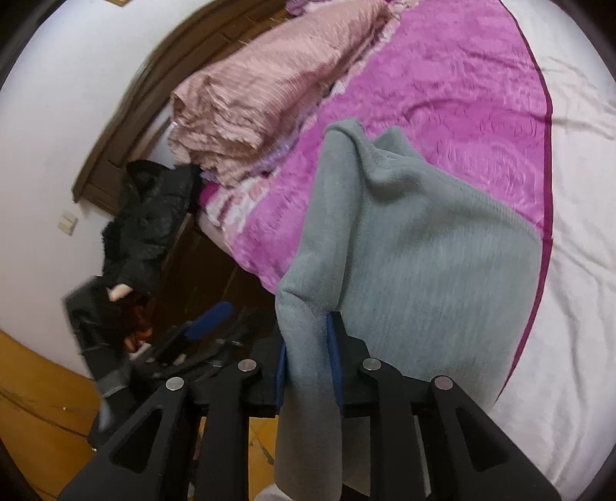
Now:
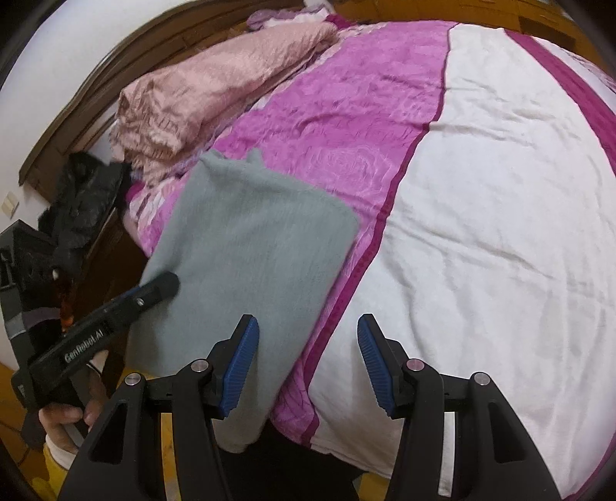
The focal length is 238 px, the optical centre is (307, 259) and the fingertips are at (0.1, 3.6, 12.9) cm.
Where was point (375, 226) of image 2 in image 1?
[542, 249]
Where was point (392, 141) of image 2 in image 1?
[525, 138]
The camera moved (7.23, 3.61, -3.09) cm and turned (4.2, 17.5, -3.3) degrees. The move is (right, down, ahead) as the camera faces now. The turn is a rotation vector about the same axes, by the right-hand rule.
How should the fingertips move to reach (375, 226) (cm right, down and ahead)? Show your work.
Same point in image 1: (542, 249)
Lens distortion: too large to triangulate
Depth: about 17.9 cm
Right of the camera: about 5.3 cm
Down from the camera: about -2.6 cm
Offset = (right, down, depth) - fingertips = (5.3, -2.6, 17.9) - (0.1, 3.6, 12.9) = (5.2, -6.2, 5.0) cm
If I closed now, would that point be between the fingertips? no
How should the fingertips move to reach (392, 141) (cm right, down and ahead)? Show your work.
Same point in image 1: (525, 138)
Lens distortion: too large to triangulate
Depth: about 23.2 cm
Right of the camera: about 9.5 cm
Down from the camera: about -13.3 cm
Offset = (right, down, depth) - fingertips = (9.5, -13.3, 23.2) - (0.1, 3.6, 12.9) = (9.4, -16.9, 10.3) cm
If I closed now, would that point be between the fingertips? no
